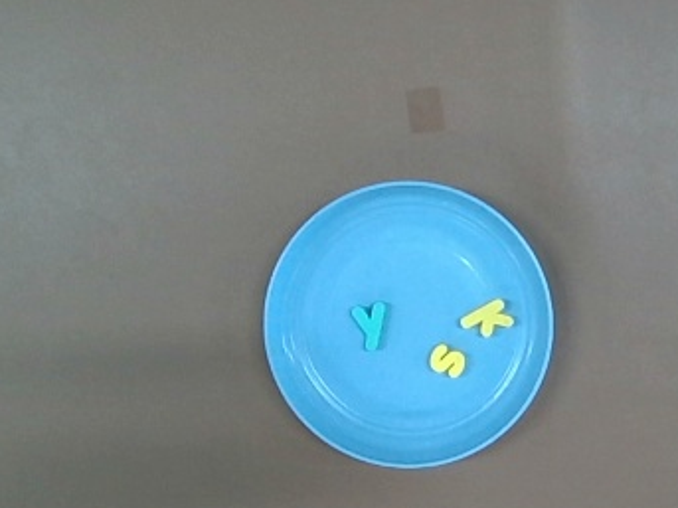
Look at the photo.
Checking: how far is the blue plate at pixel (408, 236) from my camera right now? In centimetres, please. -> 53.3
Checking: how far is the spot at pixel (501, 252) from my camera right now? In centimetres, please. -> 51.7
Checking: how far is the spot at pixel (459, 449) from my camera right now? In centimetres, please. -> 52.1
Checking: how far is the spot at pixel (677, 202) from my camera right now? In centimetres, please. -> 50.7
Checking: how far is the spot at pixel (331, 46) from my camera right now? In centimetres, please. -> 54.0
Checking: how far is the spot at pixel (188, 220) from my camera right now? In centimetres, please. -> 56.3
